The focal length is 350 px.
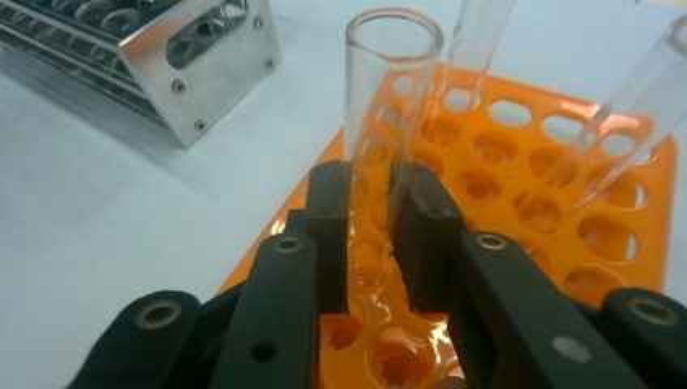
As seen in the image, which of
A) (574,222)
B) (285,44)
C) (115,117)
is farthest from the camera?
(285,44)

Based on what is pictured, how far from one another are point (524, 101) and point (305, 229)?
0.410ft

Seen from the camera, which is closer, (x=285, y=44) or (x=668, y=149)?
(x=668, y=149)

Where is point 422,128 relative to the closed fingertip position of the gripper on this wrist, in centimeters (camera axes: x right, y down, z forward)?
(2.5, -3.5, 3.9)

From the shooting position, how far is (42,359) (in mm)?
158

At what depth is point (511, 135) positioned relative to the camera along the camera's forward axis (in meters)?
0.143

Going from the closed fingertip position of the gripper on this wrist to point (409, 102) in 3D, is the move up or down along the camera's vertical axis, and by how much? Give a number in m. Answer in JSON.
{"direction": "up", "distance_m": 0.023}

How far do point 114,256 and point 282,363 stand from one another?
0.585 ft

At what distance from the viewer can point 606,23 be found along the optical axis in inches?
10.09

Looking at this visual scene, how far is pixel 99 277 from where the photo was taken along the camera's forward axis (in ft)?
0.585

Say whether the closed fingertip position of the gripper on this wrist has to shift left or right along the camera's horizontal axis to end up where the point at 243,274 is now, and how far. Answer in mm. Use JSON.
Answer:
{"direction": "left", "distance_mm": 38}

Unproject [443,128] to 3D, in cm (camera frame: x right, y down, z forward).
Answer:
(4.2, -2.8, 14.9)

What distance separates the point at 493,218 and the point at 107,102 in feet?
0.890

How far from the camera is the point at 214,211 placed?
195 mm

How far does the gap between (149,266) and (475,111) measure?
6.90 inches

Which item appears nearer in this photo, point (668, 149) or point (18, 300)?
point (668, 149)

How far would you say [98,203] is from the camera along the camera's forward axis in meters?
0.205

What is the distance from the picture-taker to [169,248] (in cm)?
18.4

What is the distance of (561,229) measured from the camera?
0.394ft

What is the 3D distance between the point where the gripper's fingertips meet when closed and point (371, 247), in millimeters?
22

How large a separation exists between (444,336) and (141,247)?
16.0 centimetres

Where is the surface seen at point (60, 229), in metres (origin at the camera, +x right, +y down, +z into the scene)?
(-0.159, 0.020, 0.197)

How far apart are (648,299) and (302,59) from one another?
0.251 metres

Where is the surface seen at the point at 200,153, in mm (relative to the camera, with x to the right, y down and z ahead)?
(-90, -26, 220)

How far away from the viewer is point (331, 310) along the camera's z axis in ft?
0.269

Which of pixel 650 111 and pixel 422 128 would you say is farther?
pixel 422 128

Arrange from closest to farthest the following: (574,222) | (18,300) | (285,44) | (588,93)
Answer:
(574,222) → (18,300) → (588,93) → (285,44)
